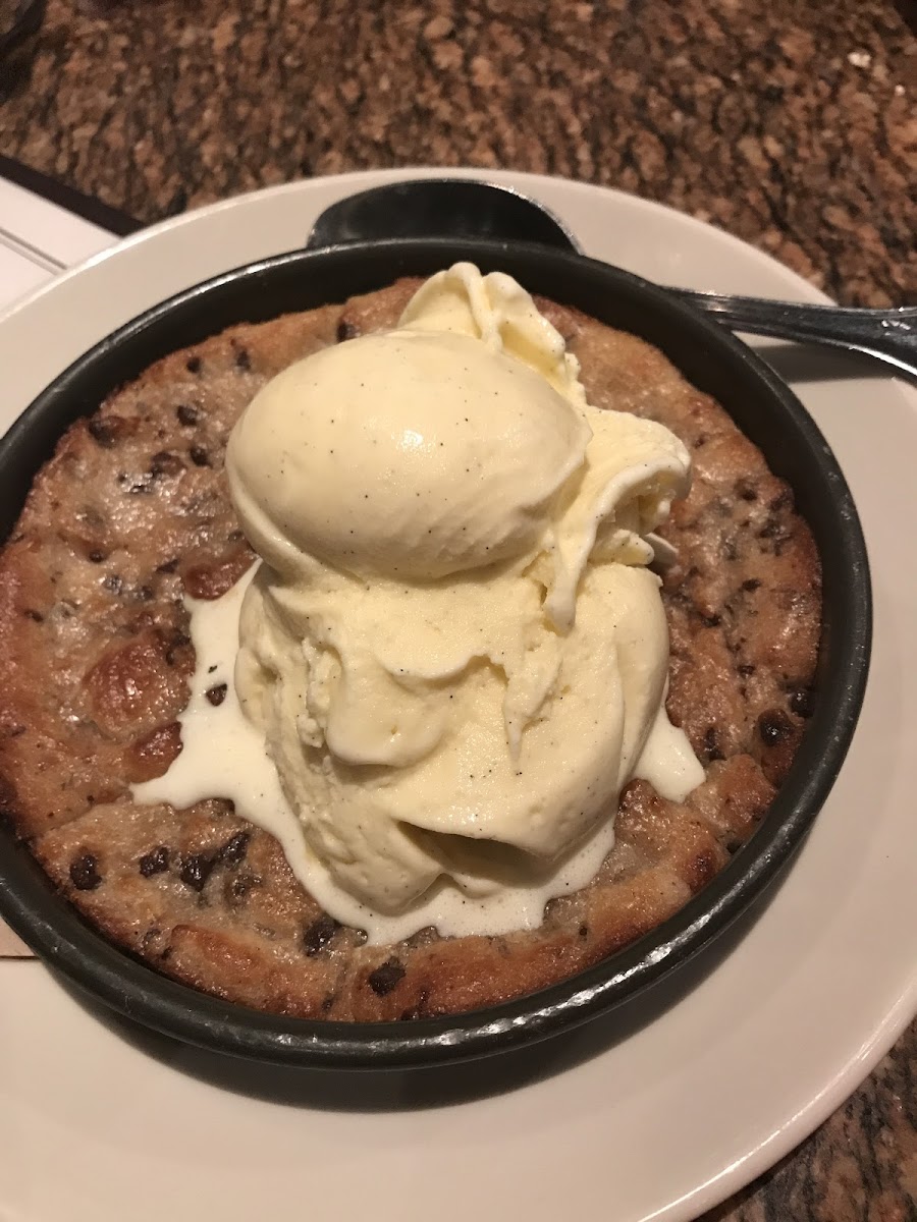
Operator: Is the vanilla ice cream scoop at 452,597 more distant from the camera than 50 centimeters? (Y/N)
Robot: N
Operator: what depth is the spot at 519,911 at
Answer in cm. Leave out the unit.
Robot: 22.1
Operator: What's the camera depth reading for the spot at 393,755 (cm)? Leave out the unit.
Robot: 21.2
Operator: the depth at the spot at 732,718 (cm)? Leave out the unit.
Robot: 23.4
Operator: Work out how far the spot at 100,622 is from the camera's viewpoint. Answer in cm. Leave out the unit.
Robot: 25.0
